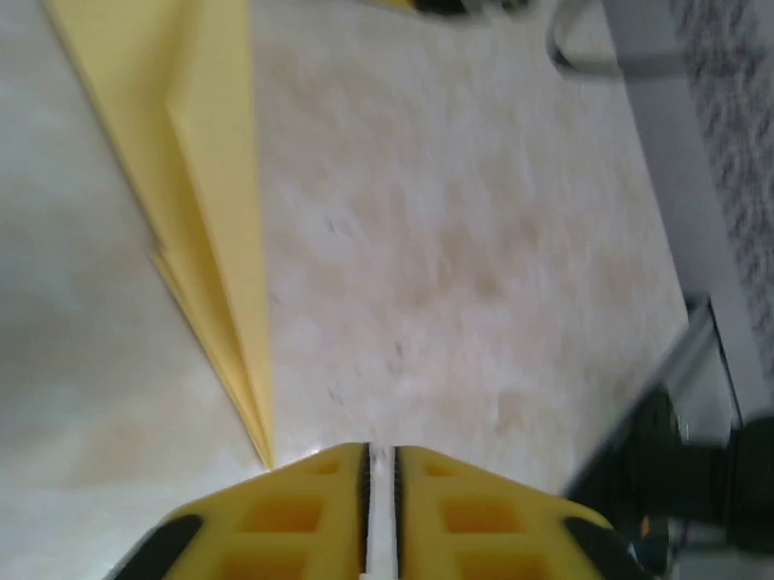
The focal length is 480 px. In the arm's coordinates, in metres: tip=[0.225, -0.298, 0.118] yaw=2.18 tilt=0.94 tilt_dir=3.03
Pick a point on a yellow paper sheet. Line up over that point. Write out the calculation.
Yellow paper sheet: at (162, 65)
Where the gripper would land: (183, 430)
Offset right in the image ≈ -0.022 m
Offset up in the image ≈ 0.138 m
Image right, in the arm's axes = (cos(yaw), sin(yaw)) = (cos(2.18), sin(2.18)) = (-0.572, 0.820)
Image up, in the arm's axes = (-sin(yaw), cos(yaw)) = (-0.820, -0.572)
Move = offset right * image right + offset up * image up = -0.022 * (-0.572, 0.820) + 0.138 * (-0.820, -0.572) = (-0.101, -0.097) m
Target = tip + move = (0.225, -0.298) + (-0.101, -0.097) = (0.124, -0.395) m
Distance to move = sqrt((-0.101)^2 + (-0.097)^2) = 0.140 m
Lined up to begin with (within 0.02 m)? 0.140 >= 0.02, so no
